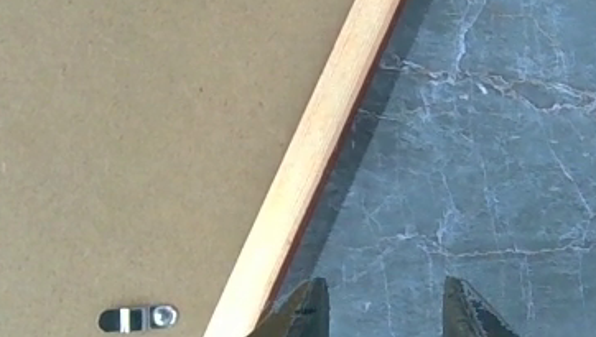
Seen from the camera, pixel (x=185, y=73) lies at a depth of 0.24 m.
Pixel (x=181, y=66) sits 0.24 m from the camera.
The estimated distance from pixel (x=20, y=35) to pixel (x=483, y=156) is 0.16 m.
The 3D distance between pixel (x=185, y=73) and pixel (x=361, y=55) comes to 0.06 m.
